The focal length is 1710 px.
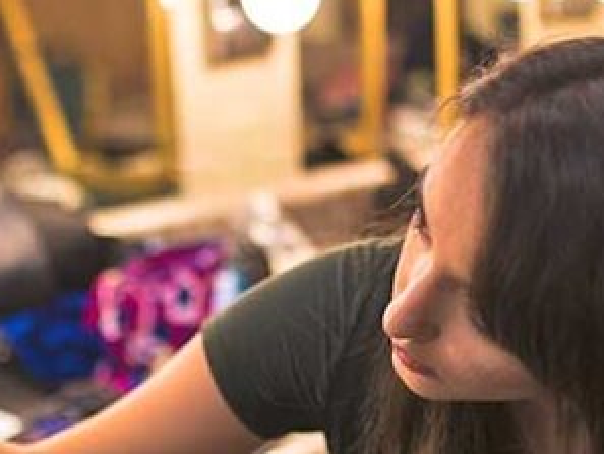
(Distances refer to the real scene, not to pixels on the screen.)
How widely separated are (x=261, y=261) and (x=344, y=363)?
0.60 metres

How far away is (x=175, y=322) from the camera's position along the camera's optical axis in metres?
1.69

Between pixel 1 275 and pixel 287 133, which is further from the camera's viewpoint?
pixel 287 133

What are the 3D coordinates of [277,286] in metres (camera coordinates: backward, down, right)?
(-1.19, 0.04, -0.02)

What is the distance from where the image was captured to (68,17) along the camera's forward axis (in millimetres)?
3057

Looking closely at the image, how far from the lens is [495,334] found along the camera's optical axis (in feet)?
2.98

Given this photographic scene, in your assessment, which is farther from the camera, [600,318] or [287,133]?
[287,133]

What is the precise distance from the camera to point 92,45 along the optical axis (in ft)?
9.77

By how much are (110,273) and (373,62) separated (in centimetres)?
73

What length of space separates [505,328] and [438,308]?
0.12 feet

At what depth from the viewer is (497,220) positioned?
2.93 feet

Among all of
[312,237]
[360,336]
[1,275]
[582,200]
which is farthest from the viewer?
[312,237]

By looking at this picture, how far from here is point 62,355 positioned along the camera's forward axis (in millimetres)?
1653

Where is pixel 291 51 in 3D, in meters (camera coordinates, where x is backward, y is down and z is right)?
(-2.41, -0.25, -0.01)

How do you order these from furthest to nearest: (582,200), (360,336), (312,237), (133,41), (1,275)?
1. (133,41)
2. (312,237)
3. (1,275)
4. (360,336)
5. (582,200)

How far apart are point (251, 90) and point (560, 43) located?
144 centimetres

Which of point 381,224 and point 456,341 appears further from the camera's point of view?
point 381,224

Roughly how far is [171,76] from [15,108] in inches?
21.2

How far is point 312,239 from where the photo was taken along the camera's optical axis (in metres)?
2.11

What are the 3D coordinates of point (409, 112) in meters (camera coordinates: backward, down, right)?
(-2.38, -0.16, 0.15)

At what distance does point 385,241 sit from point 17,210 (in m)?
0.69

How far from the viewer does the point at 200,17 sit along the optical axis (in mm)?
2328

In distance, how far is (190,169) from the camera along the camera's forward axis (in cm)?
233
